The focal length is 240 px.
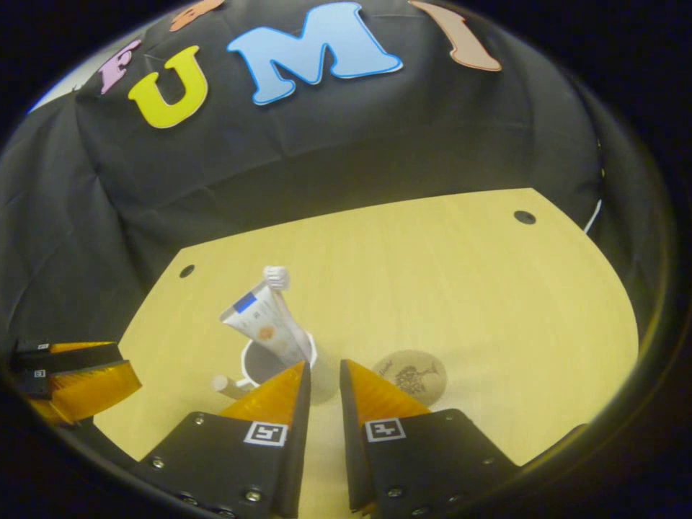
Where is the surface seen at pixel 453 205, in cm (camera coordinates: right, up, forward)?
(26.4, 14.8, 51.0)

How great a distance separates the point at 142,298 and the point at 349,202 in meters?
0.91

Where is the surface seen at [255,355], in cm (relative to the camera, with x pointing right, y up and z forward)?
(-8.9, -11.0, 20.1)

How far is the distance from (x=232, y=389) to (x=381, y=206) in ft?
1.80

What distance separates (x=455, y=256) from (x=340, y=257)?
8.54 inches

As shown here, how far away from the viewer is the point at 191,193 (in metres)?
0.57

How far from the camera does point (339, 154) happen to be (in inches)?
19.41

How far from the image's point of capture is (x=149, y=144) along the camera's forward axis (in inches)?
17.11

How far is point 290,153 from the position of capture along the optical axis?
0.49 meters

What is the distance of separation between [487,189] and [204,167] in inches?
31.19

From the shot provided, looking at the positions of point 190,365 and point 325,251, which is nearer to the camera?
point 190,365

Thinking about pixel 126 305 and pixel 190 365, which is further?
pixel 126 305

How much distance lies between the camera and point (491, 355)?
8.68 inches

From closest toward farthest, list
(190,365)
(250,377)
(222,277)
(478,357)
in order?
(250,377) < (478,357) < (190,365) < (222,277)

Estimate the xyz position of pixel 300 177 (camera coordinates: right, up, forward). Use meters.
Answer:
(-0.111, 0.235, 0.542)

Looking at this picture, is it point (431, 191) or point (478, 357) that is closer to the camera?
point (478, 357)

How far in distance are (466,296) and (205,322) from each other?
0.46 meters

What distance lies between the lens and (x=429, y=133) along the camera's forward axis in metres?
0.43

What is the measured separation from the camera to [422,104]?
38.1 cm

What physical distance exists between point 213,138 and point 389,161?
46.0 centimetres

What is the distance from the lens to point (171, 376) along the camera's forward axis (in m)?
0.27

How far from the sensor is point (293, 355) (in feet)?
0.59

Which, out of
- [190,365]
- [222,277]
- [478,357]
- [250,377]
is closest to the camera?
[250,377]
